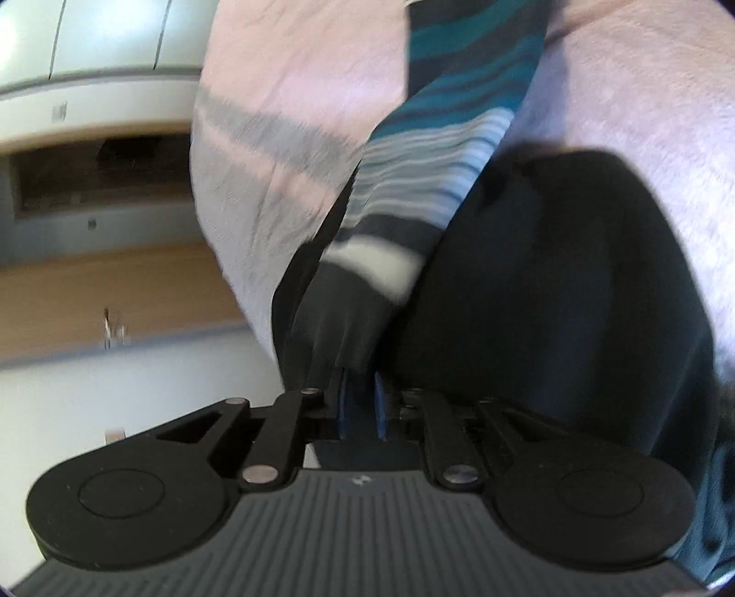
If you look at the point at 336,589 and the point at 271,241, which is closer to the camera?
the point at 336,589

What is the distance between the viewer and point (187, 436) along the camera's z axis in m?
0.08

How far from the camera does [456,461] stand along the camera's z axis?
0.212 ft

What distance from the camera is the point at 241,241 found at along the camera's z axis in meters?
0.43

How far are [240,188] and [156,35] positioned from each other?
164.8 centimetres

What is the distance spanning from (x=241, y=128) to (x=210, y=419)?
0.43 m

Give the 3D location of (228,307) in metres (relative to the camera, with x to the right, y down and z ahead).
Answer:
(-0.532, 0.039, 1.328)

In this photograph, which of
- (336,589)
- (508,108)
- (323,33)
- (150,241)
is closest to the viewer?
(336,589)

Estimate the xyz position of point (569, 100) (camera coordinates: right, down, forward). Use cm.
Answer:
(10.6, -10.0, 13.0)

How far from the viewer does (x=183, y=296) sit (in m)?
1.29

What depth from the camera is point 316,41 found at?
0.877 ft

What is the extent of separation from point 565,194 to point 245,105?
42.2 cm

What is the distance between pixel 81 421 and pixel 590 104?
1.35 meters

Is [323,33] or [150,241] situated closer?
[323,33]

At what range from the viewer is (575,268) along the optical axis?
0.11m

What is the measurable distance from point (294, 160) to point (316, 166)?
4.2cm

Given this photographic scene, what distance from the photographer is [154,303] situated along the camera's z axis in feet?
4.01

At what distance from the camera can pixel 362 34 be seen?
223 millimetres

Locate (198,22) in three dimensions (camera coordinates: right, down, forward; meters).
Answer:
(-0.833, -1.424, 1.209)

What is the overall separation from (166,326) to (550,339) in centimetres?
132.7

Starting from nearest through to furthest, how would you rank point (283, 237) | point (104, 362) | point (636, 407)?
1. point (636, 407)
2. point (283, 237)
3. point (104, 362)

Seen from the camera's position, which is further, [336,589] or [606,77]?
[606,77]

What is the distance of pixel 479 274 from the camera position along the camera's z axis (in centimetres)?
13.6
